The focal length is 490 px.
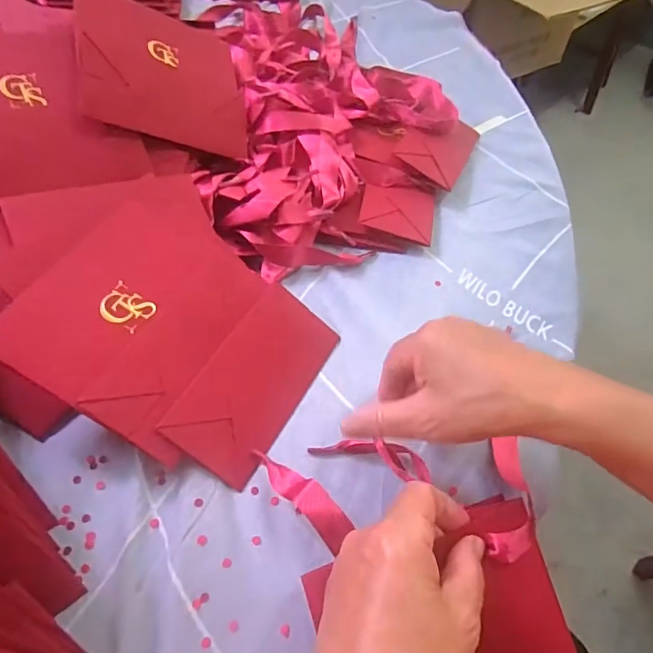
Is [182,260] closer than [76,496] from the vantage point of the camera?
No

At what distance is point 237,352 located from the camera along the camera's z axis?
0.345m

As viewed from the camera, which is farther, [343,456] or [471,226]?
[471,226]

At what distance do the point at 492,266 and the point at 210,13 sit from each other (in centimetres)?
56.0

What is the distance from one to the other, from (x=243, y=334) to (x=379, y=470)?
0.442 feet

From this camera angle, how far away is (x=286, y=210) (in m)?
0.427

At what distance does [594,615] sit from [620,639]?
0.065 metres

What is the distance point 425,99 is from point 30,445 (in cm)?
50.6

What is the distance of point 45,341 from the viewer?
311 mm

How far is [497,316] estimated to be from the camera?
0.416m

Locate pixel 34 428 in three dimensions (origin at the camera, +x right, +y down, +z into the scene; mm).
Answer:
(-192, 68, 339)

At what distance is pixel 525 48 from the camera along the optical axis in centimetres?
127.0

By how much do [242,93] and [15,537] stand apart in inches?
16.34

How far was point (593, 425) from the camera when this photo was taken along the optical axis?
23.7 centimetres

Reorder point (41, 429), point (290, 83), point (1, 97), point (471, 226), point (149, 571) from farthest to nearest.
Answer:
point (290, 83) > point (471, 226) > point (1, 97) > point (41, 429) > point (149, 571)

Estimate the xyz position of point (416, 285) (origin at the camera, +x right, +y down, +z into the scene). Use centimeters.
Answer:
(8.1, -3.6, 43.2)

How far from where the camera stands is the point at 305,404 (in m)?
0.363

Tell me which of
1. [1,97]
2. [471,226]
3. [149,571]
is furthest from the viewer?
[471,226]

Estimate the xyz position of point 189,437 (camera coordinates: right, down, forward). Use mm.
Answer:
(-87, 71, 320)

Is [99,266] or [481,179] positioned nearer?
[99,266]

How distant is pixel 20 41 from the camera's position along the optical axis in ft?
1.391

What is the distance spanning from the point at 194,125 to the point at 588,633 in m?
1.203

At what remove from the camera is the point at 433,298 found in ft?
1.394
